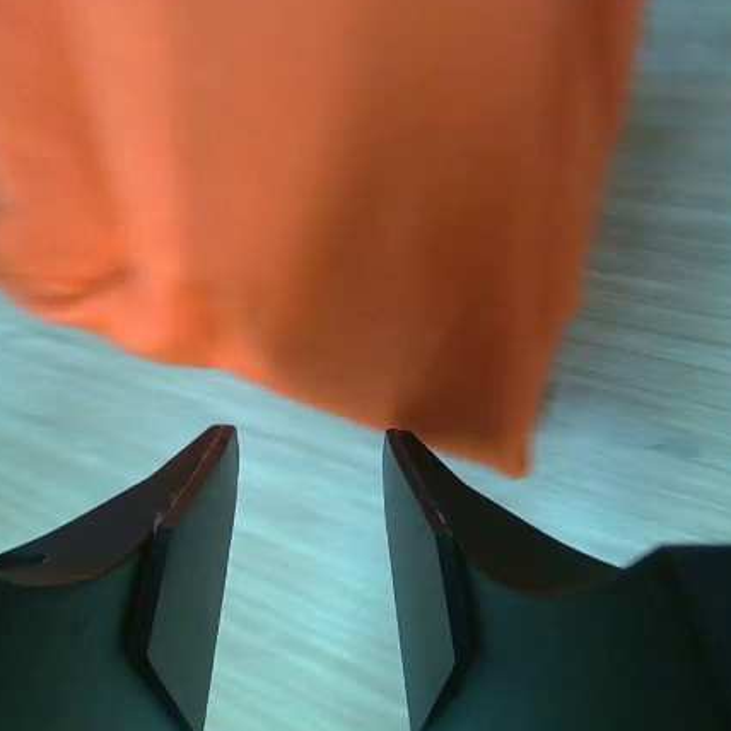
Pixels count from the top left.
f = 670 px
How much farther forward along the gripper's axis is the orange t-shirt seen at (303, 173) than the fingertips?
4.6 cm.
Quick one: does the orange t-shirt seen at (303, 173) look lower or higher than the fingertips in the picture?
Higher.
